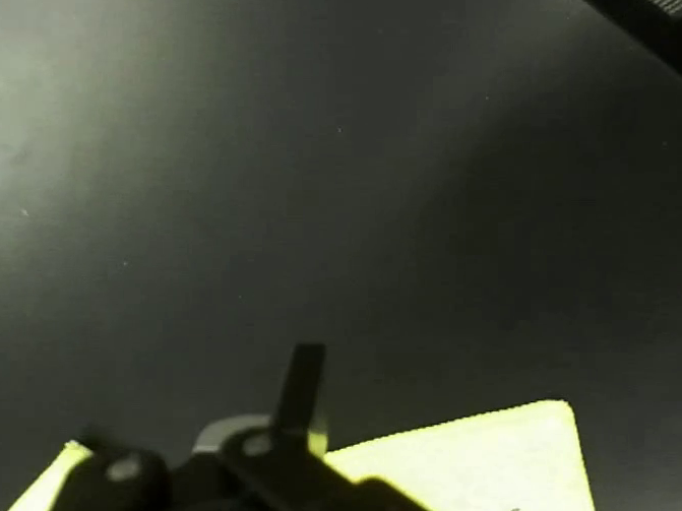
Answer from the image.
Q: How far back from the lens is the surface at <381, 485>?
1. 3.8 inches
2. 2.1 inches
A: 1
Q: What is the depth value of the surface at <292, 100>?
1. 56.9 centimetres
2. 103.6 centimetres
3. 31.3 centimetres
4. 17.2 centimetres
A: 3
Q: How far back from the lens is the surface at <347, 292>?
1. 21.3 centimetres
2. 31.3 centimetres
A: 2
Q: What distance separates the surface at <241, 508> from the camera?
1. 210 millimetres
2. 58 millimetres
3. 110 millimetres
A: 3
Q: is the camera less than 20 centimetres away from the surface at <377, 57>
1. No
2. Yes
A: 1
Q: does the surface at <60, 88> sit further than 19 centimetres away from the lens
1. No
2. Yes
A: 2
